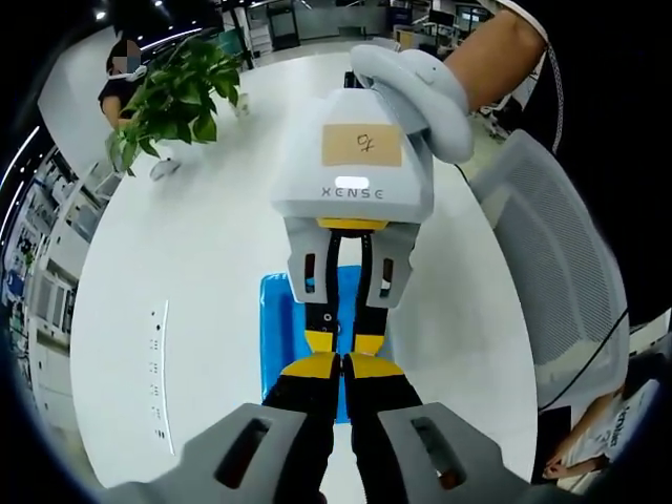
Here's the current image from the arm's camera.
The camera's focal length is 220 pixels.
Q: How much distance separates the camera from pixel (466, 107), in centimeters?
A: 6.0cm
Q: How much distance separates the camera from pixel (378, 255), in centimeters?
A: 14.0cm
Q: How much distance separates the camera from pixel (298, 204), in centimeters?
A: 6.9cm
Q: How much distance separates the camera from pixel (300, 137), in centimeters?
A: 6.6cm
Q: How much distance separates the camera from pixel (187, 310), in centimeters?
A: 28.5cm
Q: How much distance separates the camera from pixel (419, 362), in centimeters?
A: 23.4cm
